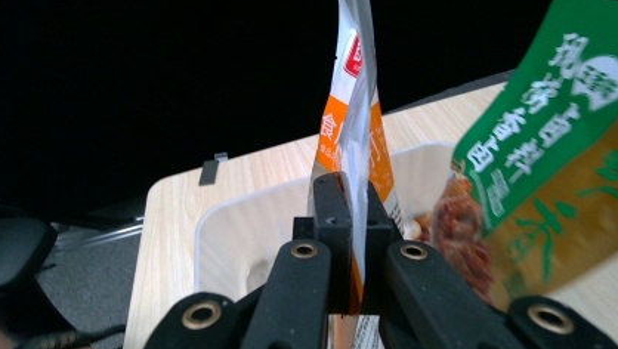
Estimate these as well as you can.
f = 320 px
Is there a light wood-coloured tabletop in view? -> Yes, there is.
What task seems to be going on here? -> You seem to be moving packaged food into or out of a white bin on the table.
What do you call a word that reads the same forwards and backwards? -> A palindrome.
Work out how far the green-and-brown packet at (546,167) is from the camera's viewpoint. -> about 17.6 cm
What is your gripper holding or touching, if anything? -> It is gripping an orange and white packet between its jaws.
